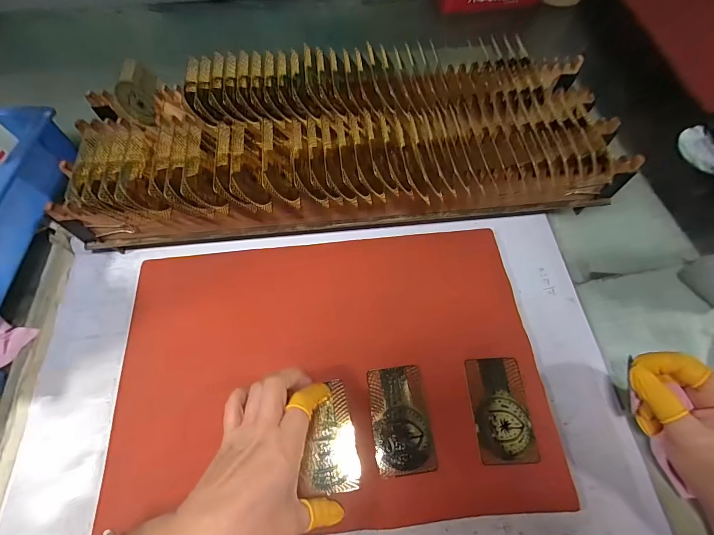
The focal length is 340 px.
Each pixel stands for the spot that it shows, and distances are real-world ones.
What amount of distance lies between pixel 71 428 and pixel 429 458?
0.318 meters

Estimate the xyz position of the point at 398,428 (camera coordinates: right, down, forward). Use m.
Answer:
(0.036, 0.140, 0.299)

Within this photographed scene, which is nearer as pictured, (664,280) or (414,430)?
(414,430)

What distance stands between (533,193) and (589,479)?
0.261 meters

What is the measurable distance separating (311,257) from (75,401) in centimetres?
26.5

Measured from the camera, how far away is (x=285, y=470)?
235 mm

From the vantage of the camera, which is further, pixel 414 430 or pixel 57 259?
pixel 57 259

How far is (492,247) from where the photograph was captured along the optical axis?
0.376 meters

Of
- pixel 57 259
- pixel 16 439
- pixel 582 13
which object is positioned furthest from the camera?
pixel 582 13

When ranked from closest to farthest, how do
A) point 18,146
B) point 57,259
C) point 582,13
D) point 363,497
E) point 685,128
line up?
point 363,497 < point 18,146 < point 57,259 < point 685,128 < point 582,13

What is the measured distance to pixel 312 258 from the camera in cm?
40.7

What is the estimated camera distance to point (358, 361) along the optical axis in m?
0.374

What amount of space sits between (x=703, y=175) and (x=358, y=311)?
1.458 feet

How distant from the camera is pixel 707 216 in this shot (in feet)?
1.255

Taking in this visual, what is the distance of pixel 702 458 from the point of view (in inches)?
9.76

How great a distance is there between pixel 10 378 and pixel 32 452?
0.080 metres

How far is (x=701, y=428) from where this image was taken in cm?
24.7

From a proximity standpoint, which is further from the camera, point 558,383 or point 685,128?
point 685,128

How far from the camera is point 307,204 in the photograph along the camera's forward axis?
361 millimetres

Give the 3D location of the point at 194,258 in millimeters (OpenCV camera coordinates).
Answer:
(-183, -10, 387)

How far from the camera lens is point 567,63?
0.418 metres

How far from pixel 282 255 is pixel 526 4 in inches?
24.00

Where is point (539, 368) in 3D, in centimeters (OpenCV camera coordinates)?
(17.5, 9.7, 33.0)
